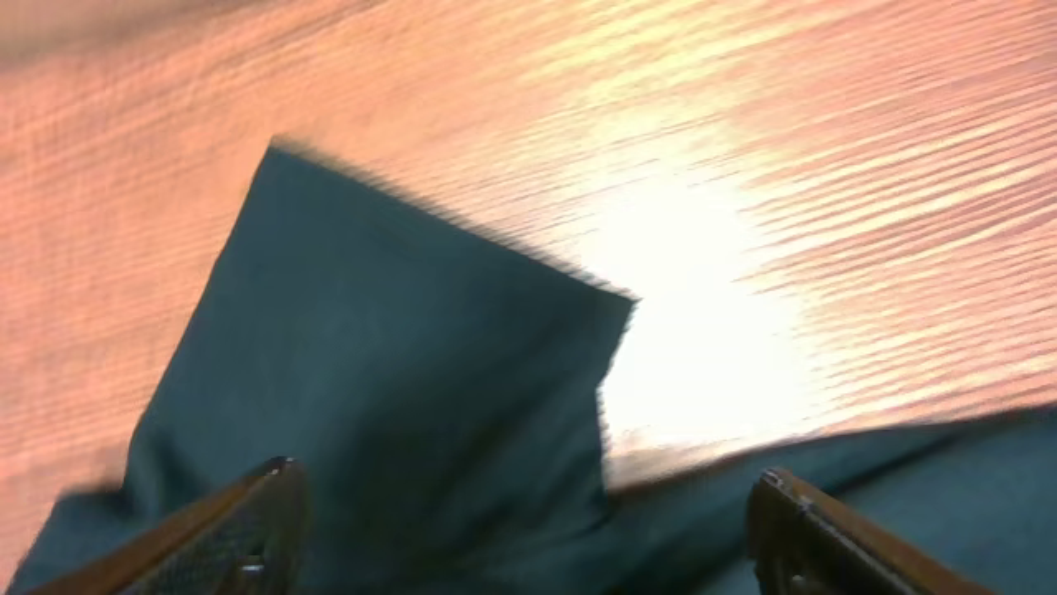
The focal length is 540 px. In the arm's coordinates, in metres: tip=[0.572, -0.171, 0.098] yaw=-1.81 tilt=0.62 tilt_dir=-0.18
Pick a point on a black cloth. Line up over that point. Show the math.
Black cloth: at (393, 352)
Spot straight below the gripper: (538, 436)
Error right in the picture: about -0.055 m
Error up in the picture: about 0.030 m
Picture right, in the arm's axes = (cos(yaw), sin(yaw)) = (cos(-1.81), sin(-1.81)) = (-0.237, -0.972)
Picture up, in the arm's axes = (-sin(yaw), cos(yaw)) = (0.972, -0.237)
Move = error right * picture right + error up * picture up = -0.055 * (-0.237, -0.972) + 0.030 * (0.972, -0.237) = (0.042, 0.046) m
Target = tip + move = (0.572, -0.171) + (0.042, 0.046) = (0.614, -0.125) m
Length of the move = sqrt(0.042^2 + 0.046^2) = 0.062 m
Lined up already (within 0.02 m)? 0.062 >= 0.02, so no
